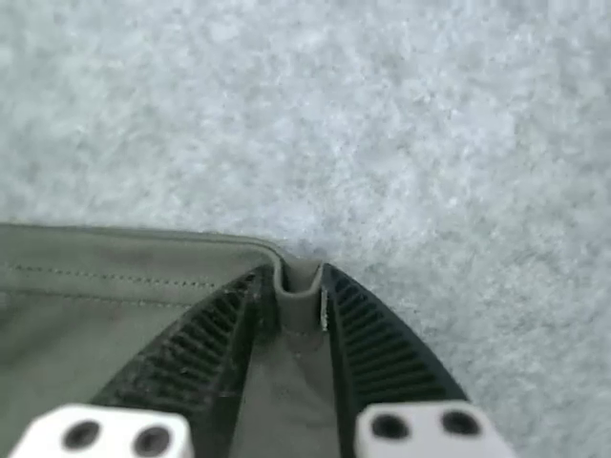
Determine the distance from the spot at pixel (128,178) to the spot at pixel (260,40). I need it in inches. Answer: 2.0 in.
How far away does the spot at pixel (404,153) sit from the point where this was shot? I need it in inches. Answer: 4.6 in.
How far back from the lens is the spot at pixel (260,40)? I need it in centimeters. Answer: 11.1 cm.
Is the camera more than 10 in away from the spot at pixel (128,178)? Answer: No.
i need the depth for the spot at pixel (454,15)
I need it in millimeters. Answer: 111 mm.
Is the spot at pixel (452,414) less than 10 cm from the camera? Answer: Yes.
